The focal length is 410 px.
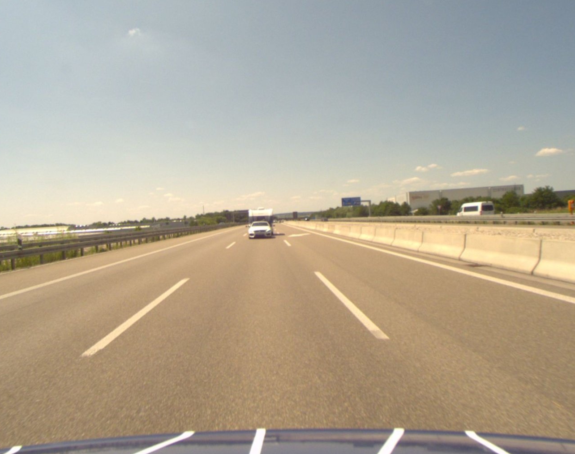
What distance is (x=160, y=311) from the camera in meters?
7.41

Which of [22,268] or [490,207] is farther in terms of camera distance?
[490,207]

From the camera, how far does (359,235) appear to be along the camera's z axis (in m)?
27.5

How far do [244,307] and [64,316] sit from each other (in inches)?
130

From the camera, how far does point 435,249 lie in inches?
608

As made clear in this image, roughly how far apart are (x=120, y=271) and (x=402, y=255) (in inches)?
418

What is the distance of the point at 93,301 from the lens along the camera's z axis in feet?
27.8

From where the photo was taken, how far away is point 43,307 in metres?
8.20

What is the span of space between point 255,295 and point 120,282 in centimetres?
445

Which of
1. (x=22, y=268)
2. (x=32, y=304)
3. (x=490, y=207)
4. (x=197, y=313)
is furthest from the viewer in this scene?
(x=490, y=207)

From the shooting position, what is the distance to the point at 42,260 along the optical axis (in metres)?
17.0

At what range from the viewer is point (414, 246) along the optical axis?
17425 millimetres

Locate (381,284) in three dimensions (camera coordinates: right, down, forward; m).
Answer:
(2.17, 1.36, 9.72)

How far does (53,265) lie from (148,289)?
28.7 feet

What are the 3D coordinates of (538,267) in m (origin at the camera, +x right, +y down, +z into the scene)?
(5.76, 0.92, 9.83)

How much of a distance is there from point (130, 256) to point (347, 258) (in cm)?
1092

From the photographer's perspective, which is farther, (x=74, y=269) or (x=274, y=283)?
(x=74, y=269)

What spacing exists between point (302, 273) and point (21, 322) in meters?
7.20

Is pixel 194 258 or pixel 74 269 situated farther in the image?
pixel 194 258

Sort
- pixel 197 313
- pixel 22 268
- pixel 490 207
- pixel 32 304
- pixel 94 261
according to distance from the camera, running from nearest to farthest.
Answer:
pixel 197 313, pixel 32 304, pixel 22 268, pixel 94 261, pixel 490 207

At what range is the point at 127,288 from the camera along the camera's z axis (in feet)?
33.7

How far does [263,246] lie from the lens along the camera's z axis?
24.2 m

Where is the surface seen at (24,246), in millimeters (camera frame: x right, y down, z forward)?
(-10619, 782, 15737)
